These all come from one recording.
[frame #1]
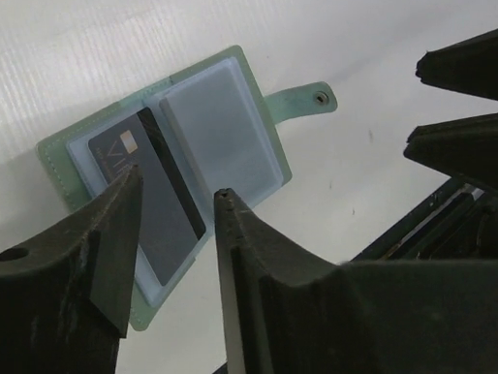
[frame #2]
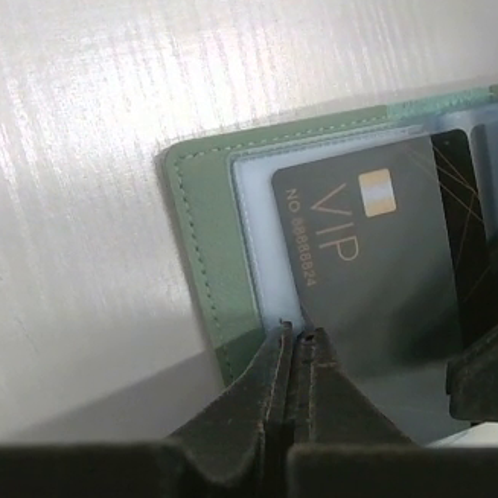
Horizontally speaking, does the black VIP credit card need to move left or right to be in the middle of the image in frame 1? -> right
